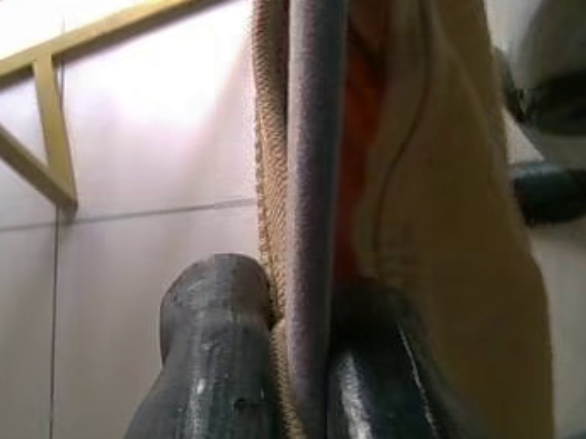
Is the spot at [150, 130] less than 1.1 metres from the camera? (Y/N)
Y

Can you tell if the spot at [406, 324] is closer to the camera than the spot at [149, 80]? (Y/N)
Y

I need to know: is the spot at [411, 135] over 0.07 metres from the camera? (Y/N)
Y

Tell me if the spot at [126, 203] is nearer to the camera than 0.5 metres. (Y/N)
N

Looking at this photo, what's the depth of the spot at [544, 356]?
Somewhere near 0.153 metres.

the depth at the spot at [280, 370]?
Approximately 0.069 metres.

